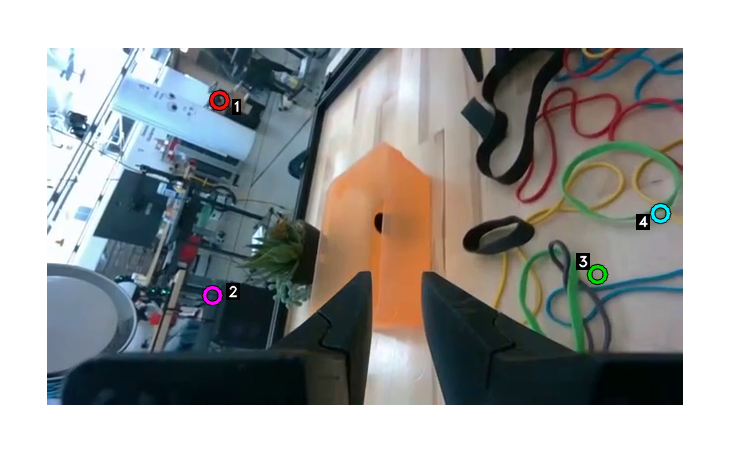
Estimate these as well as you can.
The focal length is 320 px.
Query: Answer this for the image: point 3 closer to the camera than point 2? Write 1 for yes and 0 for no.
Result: 1
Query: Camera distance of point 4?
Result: about 0.180 meters
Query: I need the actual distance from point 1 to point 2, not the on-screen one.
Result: about 2.735 meters
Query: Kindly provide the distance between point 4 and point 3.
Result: about 0.047 meters
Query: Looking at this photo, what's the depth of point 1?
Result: about 4.188 meters
